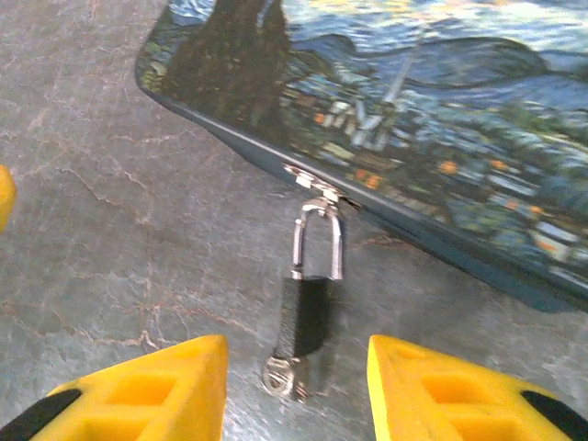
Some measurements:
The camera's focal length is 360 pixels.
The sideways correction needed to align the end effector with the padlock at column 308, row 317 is 0.004 m right.
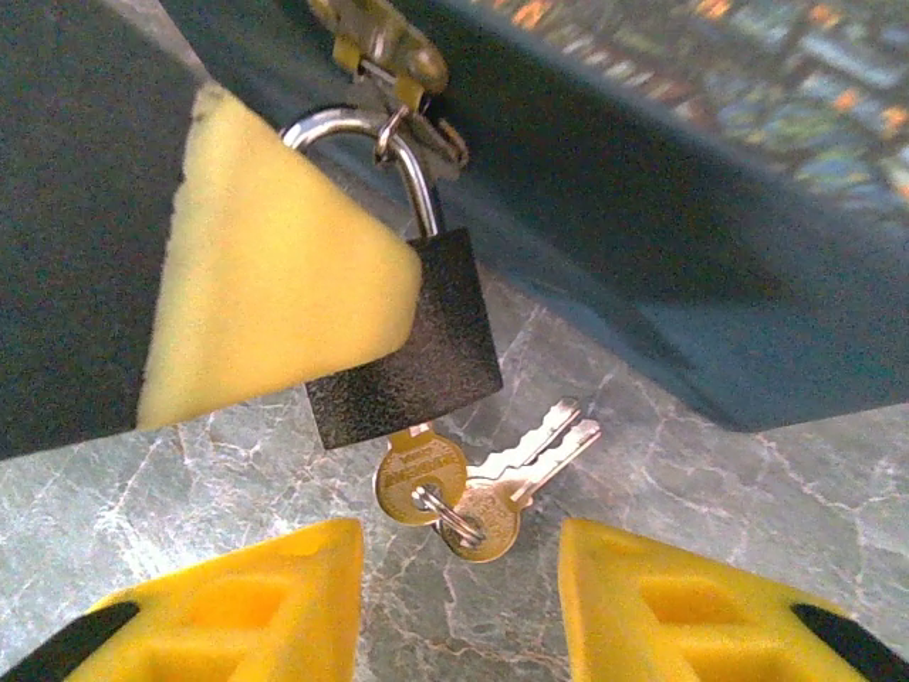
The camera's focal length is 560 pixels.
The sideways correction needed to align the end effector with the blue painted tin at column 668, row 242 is 0.026 m right.
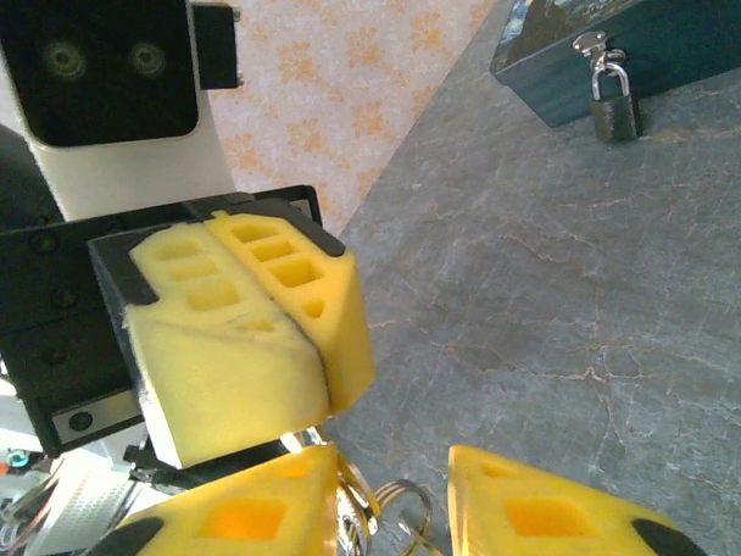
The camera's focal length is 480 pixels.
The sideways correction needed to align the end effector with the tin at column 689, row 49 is 0.179 m right.
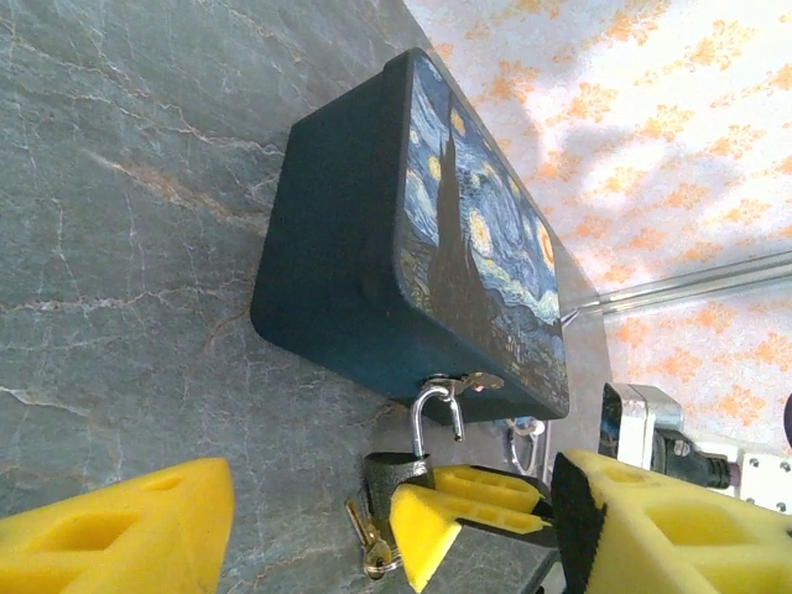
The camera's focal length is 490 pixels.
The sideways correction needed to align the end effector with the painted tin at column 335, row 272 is 0.022 m left.
